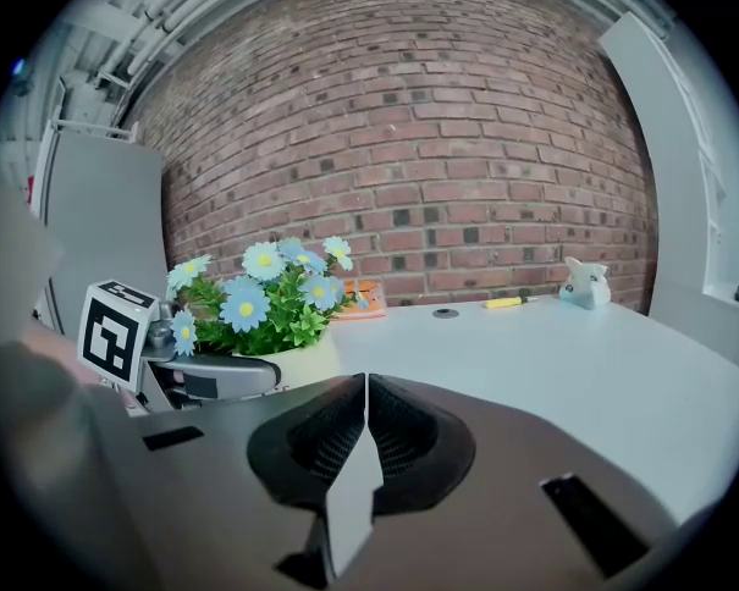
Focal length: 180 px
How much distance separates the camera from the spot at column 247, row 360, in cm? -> 12.2 cm
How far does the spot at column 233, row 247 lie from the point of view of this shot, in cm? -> 53.1 cm
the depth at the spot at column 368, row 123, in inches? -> 14.8 in
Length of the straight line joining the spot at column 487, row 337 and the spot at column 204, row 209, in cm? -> 93.3 cm
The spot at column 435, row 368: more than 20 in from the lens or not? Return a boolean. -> false
